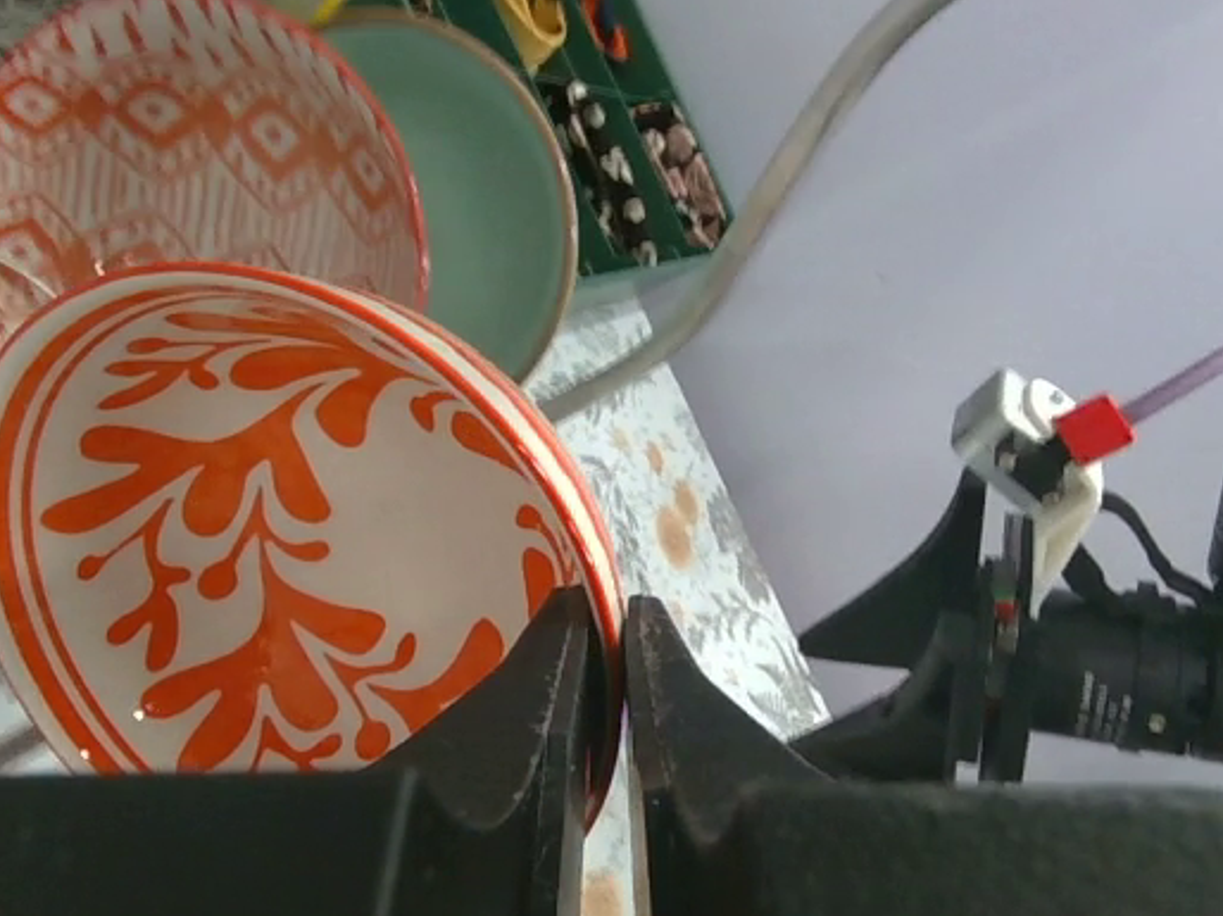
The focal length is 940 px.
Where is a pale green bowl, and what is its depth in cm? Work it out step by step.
Position in the image: (479, 198)
Opposite edges: (413, 15), (541, 356)
Size in the image = sqrt((541 - 413)^2 + (356 - 15)^2) = 364 px
Real size: about 9.9 cm
Distance from the camera = focal length * real size / size in the image = 940 * 9.9 / 364 = 25.6 cm
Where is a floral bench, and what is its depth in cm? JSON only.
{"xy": [693, 555], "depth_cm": 59.6}
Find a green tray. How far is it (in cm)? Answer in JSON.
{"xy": [634, 91], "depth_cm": 61.1}
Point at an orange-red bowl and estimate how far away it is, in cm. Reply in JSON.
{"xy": [253, 531], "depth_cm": 16.4}
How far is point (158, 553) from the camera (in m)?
0.16
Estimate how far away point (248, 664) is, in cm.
16.6
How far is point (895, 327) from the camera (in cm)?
64.0
